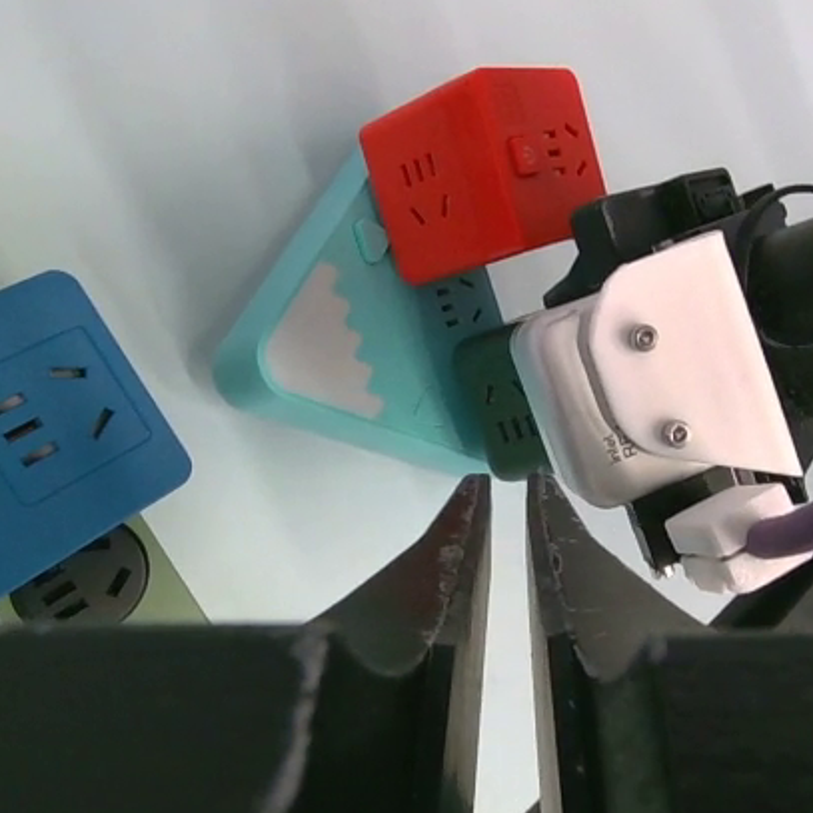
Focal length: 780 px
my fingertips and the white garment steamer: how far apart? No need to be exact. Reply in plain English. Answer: There isn't a white garment steamer in this view.
Point to the red cube. Answer: (x=478, y=174)
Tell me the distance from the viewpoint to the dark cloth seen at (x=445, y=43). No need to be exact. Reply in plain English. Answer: The camera can't see the dark cloth from here.
Locate the blue cube and estimate the distance from the camera (inches). Answer: (x=18, y=432), 7 in
